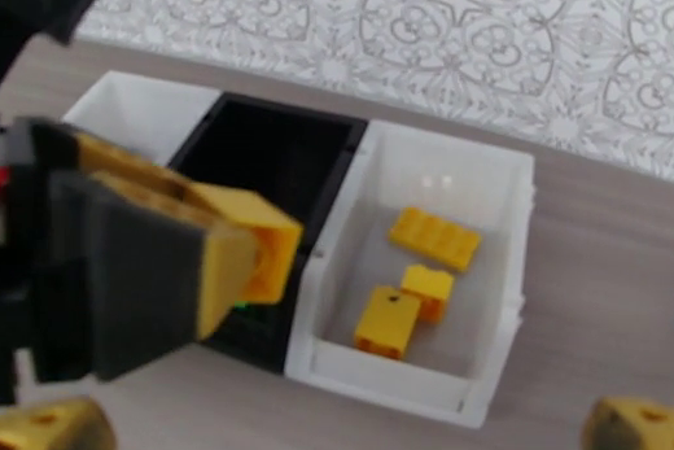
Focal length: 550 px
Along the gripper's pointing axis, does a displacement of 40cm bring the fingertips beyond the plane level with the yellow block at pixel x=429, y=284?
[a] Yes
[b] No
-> [a] Yes
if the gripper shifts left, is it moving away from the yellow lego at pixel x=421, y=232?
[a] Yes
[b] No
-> [a] Yes
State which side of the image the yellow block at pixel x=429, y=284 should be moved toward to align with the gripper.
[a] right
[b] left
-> [b] left
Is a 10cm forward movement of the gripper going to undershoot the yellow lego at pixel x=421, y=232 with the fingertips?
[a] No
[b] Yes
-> [b] Yes
